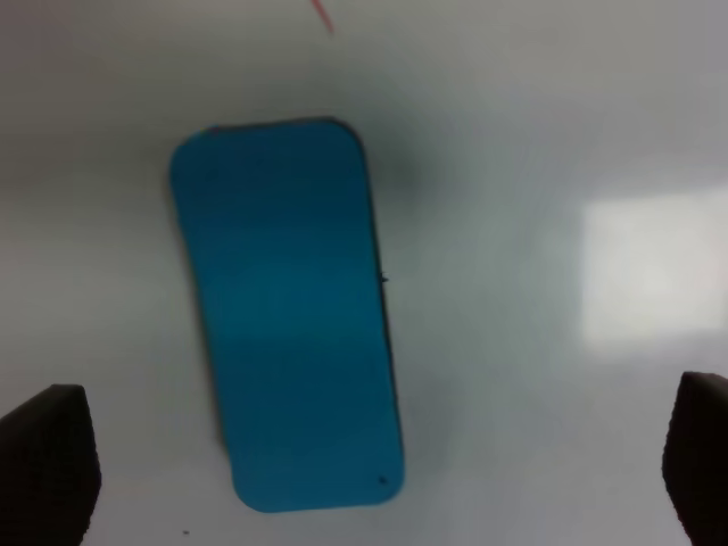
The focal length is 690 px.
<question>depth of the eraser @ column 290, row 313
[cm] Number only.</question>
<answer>19.4</answer>
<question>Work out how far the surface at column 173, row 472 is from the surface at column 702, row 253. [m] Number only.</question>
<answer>0.176</answer>
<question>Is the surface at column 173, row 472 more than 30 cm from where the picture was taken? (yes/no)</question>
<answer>No.</answer>
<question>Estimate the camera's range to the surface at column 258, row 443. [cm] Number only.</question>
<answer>20.2</answer>
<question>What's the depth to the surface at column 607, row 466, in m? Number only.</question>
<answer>0.223</answer>
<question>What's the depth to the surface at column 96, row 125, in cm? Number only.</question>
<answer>20.0</answer>
